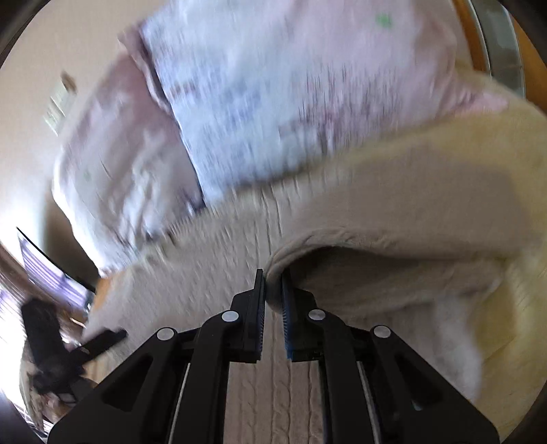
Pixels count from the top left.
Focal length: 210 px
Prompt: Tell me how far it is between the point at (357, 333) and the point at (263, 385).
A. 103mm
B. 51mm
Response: A

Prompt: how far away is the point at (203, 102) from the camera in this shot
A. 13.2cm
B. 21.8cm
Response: B

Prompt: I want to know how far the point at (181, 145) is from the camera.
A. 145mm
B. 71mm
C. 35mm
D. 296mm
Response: D

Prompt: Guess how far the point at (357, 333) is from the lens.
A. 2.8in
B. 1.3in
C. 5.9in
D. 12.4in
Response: A

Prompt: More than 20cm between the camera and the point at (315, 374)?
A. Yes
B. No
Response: B

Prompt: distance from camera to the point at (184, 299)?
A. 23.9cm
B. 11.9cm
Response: A

